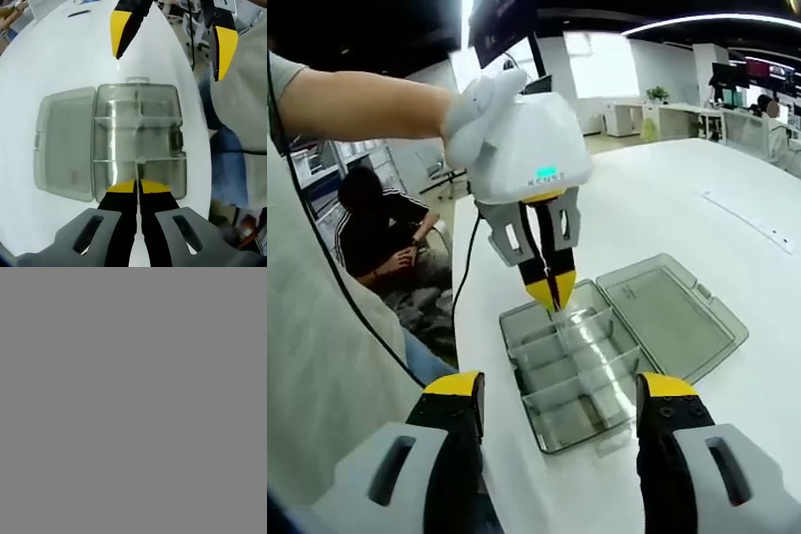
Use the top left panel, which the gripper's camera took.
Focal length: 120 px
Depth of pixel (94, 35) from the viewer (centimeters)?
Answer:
The camera's distance to pixel (94, 35) comes out to 24.2 cm.
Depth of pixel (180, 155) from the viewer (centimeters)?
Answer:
The camera's distance to pixel (180, 155) comes out to 14.9 cm.
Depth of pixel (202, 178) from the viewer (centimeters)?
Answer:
The camera's distance to pixel (202, 178) comes out to 18.0 cm.
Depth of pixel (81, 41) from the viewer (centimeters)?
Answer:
The camera's distance to pixel (81, 41) comes out to 23.6 cm.
